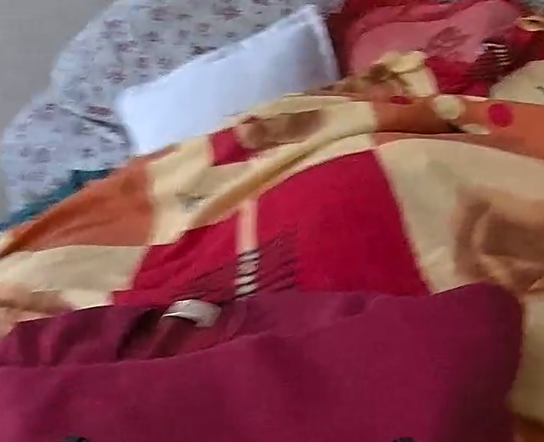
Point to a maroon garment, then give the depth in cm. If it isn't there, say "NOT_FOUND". x=247, y=422, 19.2 centimetres
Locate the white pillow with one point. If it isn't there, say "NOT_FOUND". x=232, y=87
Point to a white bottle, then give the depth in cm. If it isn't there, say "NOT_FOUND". NOT_FOUND
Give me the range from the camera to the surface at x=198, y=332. Around 28.3 centimetres
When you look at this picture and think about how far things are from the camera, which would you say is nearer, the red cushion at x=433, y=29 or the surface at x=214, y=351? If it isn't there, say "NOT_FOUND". The surface at x=214, y=351
